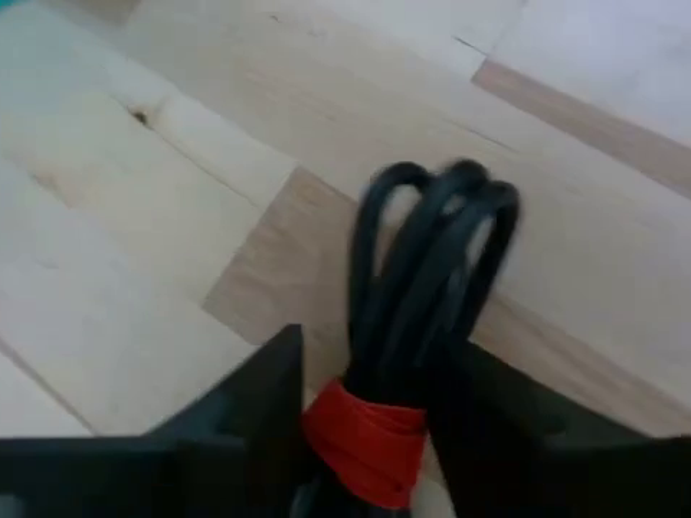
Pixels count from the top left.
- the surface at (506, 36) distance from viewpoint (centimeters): 11.9
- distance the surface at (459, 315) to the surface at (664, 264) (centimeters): 4.9
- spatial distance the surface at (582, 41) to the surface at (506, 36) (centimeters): 1.8
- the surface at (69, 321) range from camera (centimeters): 11.5
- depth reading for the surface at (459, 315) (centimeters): 9.7
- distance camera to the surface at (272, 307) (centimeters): 11.2
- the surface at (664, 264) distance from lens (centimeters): 10.7
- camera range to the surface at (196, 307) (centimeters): 11.3
